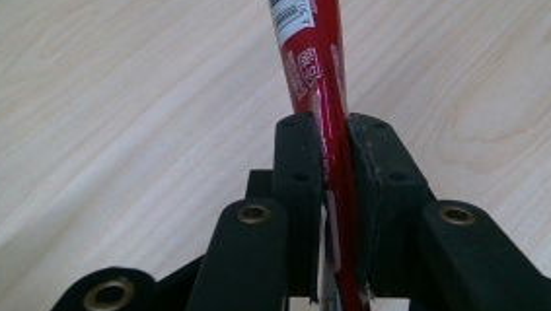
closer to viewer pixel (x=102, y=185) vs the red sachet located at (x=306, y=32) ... the red sachet located at (x=306, y=32)
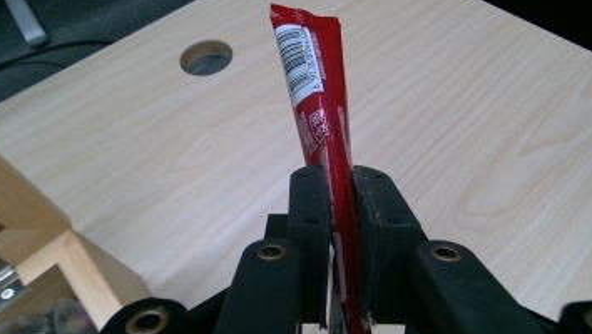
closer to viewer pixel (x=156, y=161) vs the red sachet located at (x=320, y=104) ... the red sachet located at (x=320, y=104)
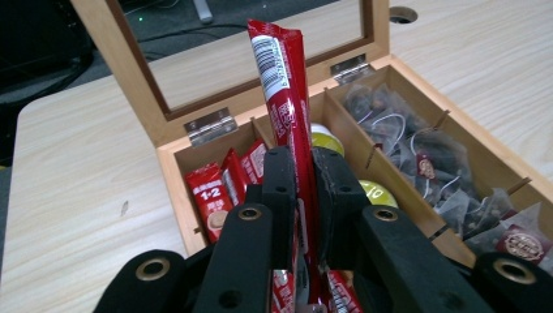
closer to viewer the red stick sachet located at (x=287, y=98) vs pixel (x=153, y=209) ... the red stick sachet located at (x=287, y=98)
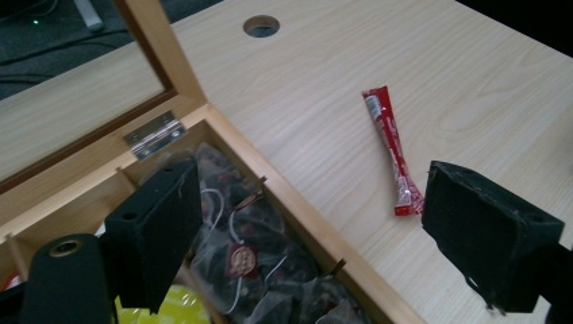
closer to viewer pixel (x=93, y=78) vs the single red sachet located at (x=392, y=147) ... the single red sachet located at (x=392, y=147)
